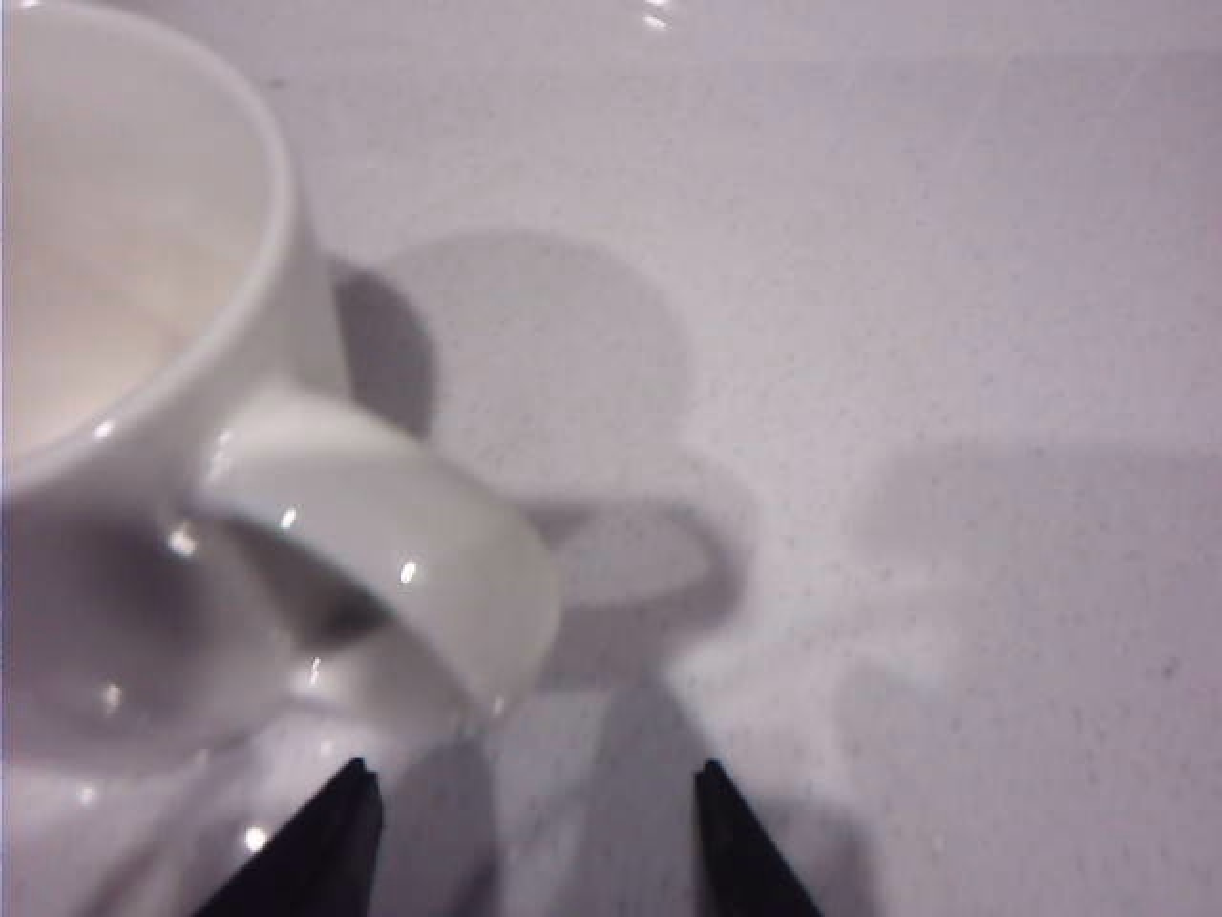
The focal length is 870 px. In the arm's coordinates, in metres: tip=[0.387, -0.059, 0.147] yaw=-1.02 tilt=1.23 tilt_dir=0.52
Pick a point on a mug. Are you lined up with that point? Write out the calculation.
Mug: pixel (180, 415)
Going straight down, the gripper lands at: (536, 914)
Gap right in the picture ~ -0.039 m
Gap up in the picture ~ 0.025 m
Picture right, in the arm's axes = (cos(yaw), sin(yaw)) = (cos(-1.02), sin(-1.02)) = (0.523, -0.852)
Picture up, in the arm's axes = (-sin(yaw), cos(yaw)) = (0.852, 0.523)
Move = gap right * picture right + gap up * picture up = -0.039 * (0.523, -0.852) + 0.025 * (0.852, 0.523) = (0.001, 0.046) m
New position = tip + move = (0.387, -0.059) + (0.001, 0.046) = (0.388, -0.013) m
Length of the move = sqrt(0.001**2 + 0.046**2) = 0.046 m
Lined up (within 0.02 m)? 0.046 >= 0.02, so no
